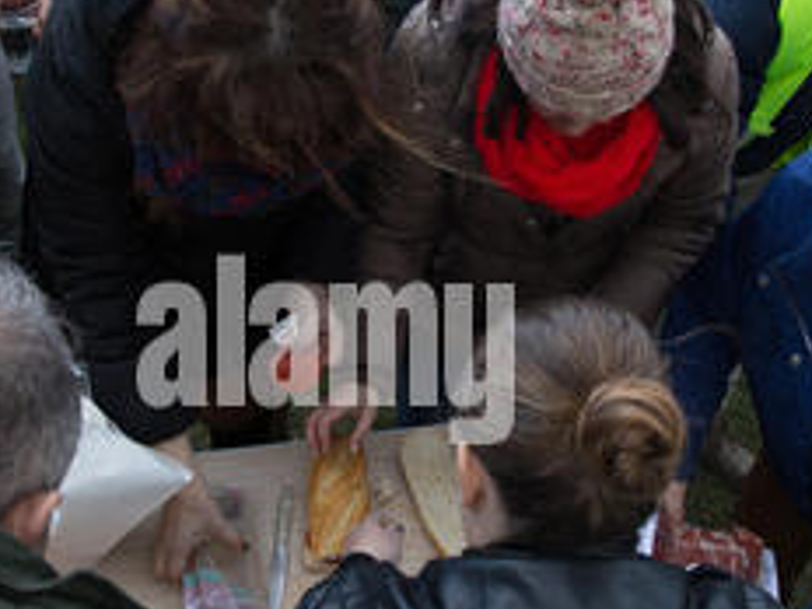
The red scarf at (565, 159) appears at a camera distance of 1.38 m.
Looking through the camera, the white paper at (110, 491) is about 1.32 m away.
